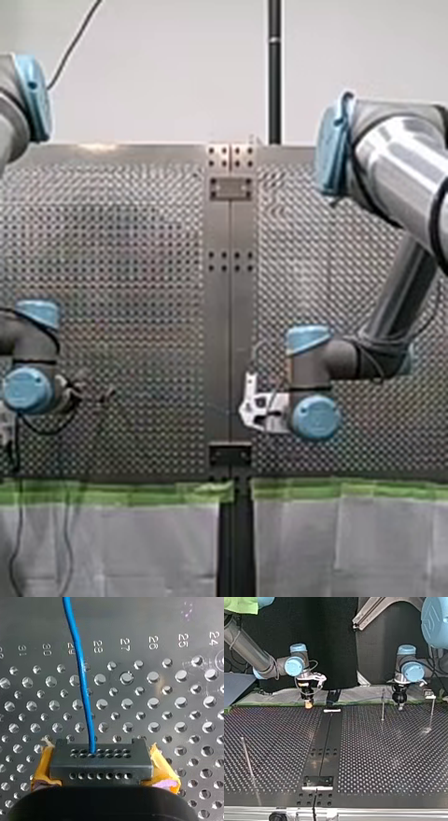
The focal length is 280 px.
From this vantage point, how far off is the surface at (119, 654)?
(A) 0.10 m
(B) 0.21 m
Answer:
(B)
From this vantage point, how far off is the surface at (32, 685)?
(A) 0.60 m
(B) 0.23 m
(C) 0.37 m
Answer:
(B)
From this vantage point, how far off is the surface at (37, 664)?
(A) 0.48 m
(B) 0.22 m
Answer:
(B)
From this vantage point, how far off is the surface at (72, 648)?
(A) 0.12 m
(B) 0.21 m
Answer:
(B)
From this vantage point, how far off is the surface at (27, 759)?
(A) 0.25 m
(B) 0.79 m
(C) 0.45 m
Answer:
(A)
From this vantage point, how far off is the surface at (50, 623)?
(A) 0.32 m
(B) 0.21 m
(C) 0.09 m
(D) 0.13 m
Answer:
(B)
